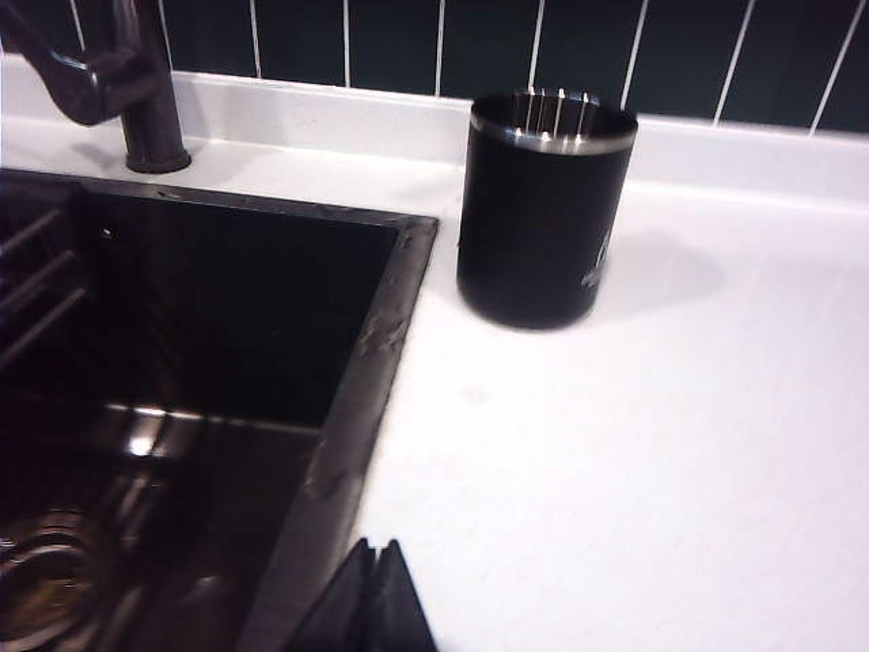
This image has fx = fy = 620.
Operator: If this photo were converted to a disparity image with closer points shown lighter, which would be darker, the black mug or the faucet?
Robot: the faucet
Operator: Measured horizontally, which side edge of the photo is a longer distance from the faucet: right or left?
Robot: right
Operator: From the camera's view, which side of the faucet faces away from the black mug, left or right, so a sideways reach there won't hit the black mug?
Robot: left
